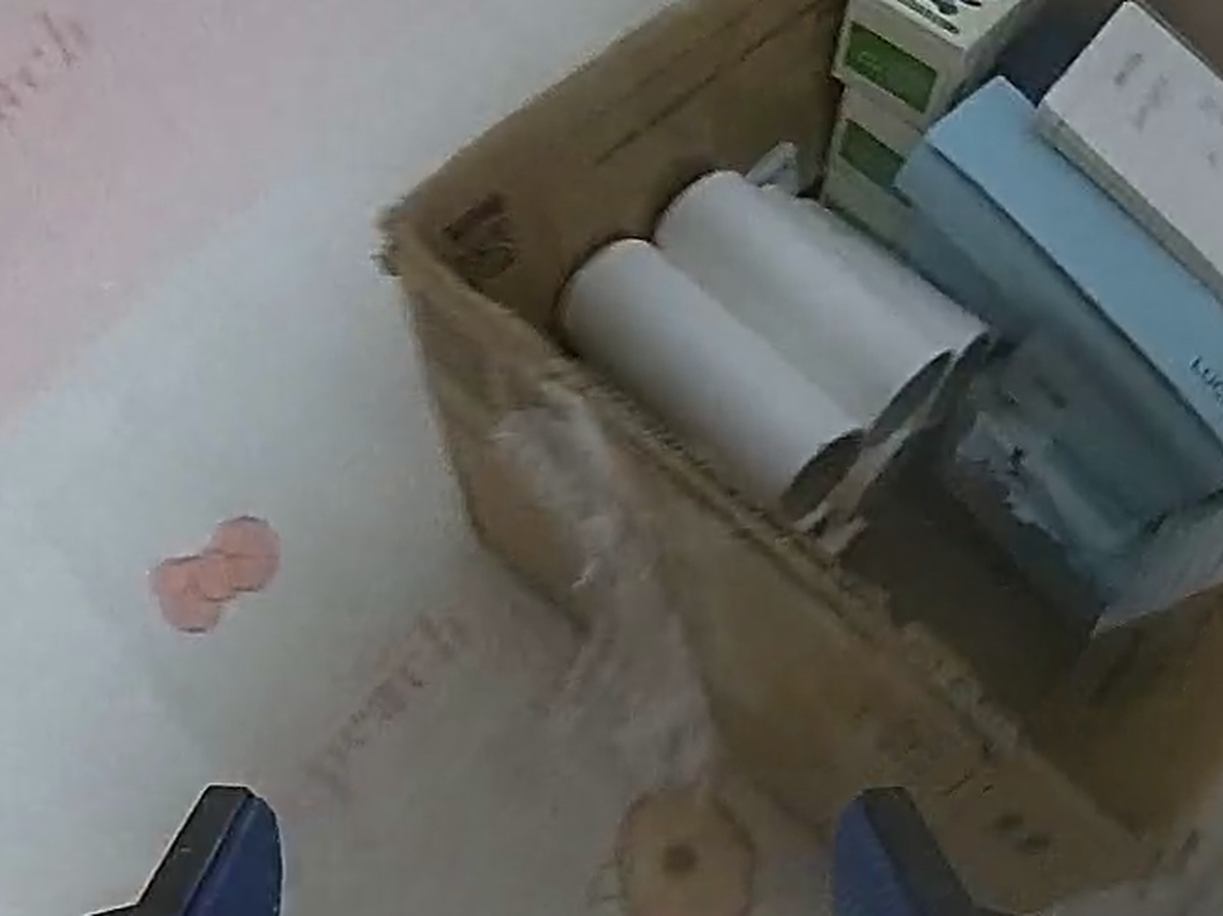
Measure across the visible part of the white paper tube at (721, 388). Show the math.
Physical size ~ 10.4 cm
Edges: (581, 268), (834, 484)
Apparent size = sqrt((834 - 581)**2 + (484 - 268)**2) = 333 px
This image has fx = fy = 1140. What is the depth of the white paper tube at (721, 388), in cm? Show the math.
Distance from the camera = focal length * physical size / apparent size = 1140 * 10.4 / 333 = 35.6 cm
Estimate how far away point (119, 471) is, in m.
0.480
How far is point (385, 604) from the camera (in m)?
0.455
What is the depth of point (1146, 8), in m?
0.373
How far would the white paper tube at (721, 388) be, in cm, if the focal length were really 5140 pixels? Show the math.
Distance from the camera = focal length * physical size / apparent size = 5140 * 10.4 / 333 = 160.5 cm
